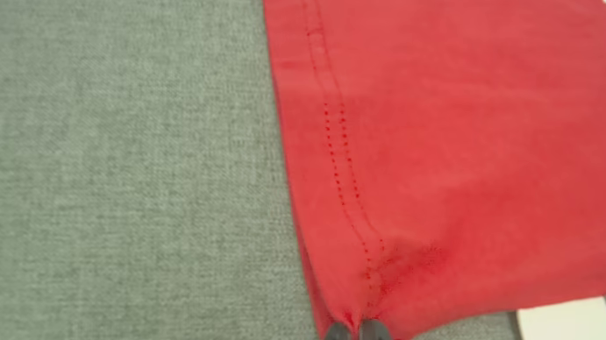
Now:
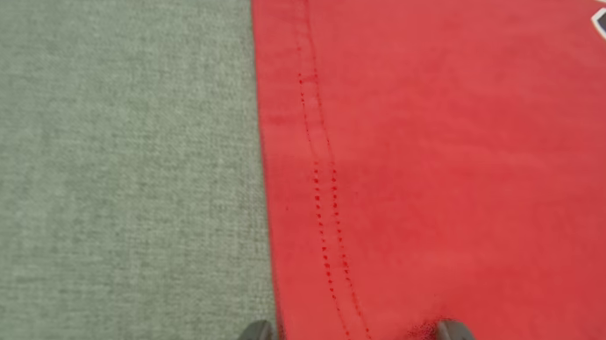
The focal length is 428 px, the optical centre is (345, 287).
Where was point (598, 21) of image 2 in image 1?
out of view
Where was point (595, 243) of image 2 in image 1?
[595, 170]
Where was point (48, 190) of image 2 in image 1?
[83, 132]
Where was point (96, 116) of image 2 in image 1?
[123, 70]
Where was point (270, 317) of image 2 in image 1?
[288, 237]
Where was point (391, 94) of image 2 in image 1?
[392, 43]
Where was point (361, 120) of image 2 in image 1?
[365, 66]
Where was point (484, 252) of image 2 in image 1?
[488, 178]
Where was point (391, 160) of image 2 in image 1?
[395, 100]
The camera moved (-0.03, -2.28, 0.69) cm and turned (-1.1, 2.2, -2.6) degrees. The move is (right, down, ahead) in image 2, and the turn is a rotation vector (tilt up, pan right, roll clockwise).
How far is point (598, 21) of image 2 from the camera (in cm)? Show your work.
Same point in image 1: out of view, so can't triangulate
Depth by eye ≈ 17.4 cm
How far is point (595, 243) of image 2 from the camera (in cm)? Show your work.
Same point in image 1: (595, 170)
Lens distortion: small
Corrected for the turn = (595, 170) rotated by (1.1, -2.2, 2.6) degrees = (580, 175)
Parallax in y = 175 - 243 = -68 px
Pixels from centre = 175 - 287 = -112 px
Depth = (focal length · move down - pixels from centre · move ahead) / parallax = (428 · (-2.28) - (-112) · 0.69) / (-68) = (-975.84 - (-77.28)) / (-68) = -898.56 / (-68) = 13.2 cm
